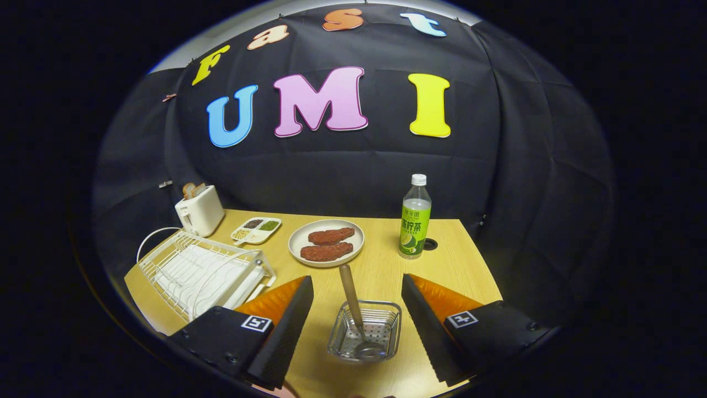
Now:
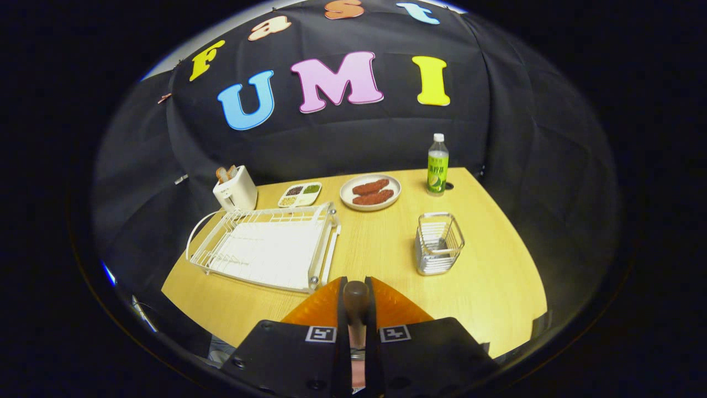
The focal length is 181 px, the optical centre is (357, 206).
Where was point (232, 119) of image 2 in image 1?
[214, 133]
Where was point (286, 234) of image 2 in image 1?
[221, 272]
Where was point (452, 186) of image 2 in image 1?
[435, 244]
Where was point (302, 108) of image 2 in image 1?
[278, 131]
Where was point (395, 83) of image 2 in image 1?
[384, 106]
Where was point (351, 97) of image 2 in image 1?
[330, 122]
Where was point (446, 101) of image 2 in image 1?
[445, 132]
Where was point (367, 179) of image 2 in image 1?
[329, 225]
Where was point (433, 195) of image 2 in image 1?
[405, 257]
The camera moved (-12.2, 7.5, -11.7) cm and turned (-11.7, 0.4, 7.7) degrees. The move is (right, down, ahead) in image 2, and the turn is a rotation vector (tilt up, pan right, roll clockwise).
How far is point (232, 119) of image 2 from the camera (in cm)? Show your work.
Match in image 1: (214, 133)
Lens distortion: too large to triangulate
Depth by eye: about 60.3 cm
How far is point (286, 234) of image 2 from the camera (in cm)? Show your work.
Match in image 1: (221, 272)
Lens distortion: too large to triangulate
Depth by eye: about 48.3 cm
